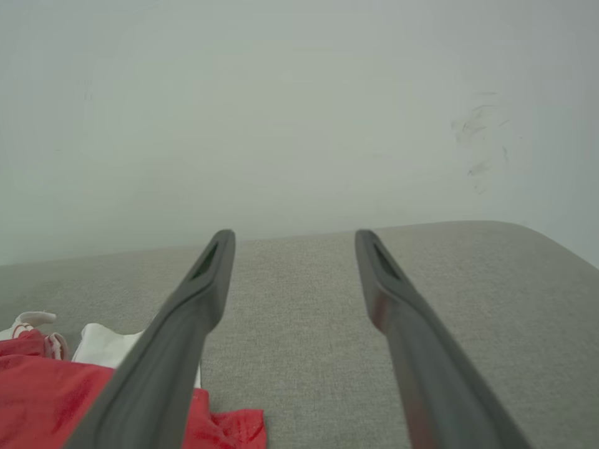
Using depth, how far is pixel (480, 67) from pixel (45, 246)? Measure in inches.
=> 40.1 in.
What distance separates pixel (513, 238) from the camera? Measure in inches.
=> 16.5 in.
Give the 3D distance separating pixel (248, 322) and pixel (75, 276). Measure in inches.
=> 11.9 in.
Pixel (480, 67) closer than pixel (75, 276)? True or false?
=> False.
how far away is pixel (45, 246) from the camera in this shot
Measure in inches.
=> 28.1 in.
How far from the camera would you say pixel (248, 322) is? Measure in inches.
=> 12.0 in.
Estimate how far from the lens pixel (523, 421) is. Measure in inches.
=> 8.0 in.
